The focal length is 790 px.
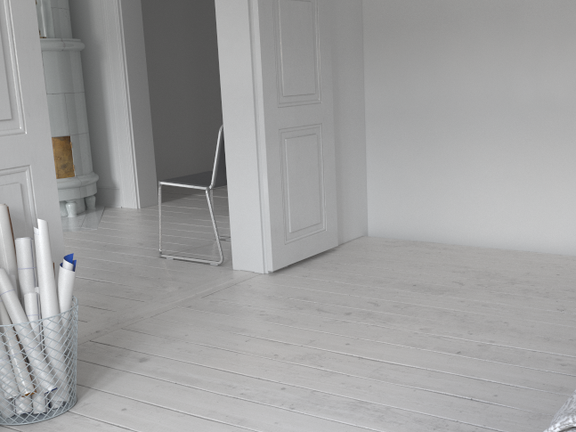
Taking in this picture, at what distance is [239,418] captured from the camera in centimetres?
253

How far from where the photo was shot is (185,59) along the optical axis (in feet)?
26.5

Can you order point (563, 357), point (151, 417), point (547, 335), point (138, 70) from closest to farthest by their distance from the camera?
point (151, 417)
point (563, 357)
point (547, 335)
point (138, 70)

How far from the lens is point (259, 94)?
410cm

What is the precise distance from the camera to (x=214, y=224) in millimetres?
4524

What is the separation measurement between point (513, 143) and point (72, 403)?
2.92 meters

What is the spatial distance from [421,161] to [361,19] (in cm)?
96

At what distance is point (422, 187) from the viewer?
4.92 meters

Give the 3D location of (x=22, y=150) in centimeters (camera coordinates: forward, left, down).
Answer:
(295, 95, -23)

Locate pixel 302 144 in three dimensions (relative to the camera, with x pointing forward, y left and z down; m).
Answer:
(4.41, -0.08, -0.39)

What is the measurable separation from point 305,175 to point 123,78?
254 cm

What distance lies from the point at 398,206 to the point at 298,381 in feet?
7.97

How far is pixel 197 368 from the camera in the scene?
299 cm

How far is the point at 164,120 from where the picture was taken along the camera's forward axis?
790 centimetres

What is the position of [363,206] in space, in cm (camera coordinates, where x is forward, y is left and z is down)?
(514, -49, -6)

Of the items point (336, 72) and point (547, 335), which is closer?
point (547, 335)

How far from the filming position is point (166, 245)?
5154 mm

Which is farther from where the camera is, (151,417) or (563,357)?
(563,357)

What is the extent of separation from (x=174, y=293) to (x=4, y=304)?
4.61 ft

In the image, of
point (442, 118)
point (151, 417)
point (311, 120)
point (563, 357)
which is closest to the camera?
point (151, 417)

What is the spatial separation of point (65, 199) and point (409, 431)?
4.45 meters

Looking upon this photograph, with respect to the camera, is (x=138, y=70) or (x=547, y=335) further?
(x=138, y=70)

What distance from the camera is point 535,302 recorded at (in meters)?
3.55
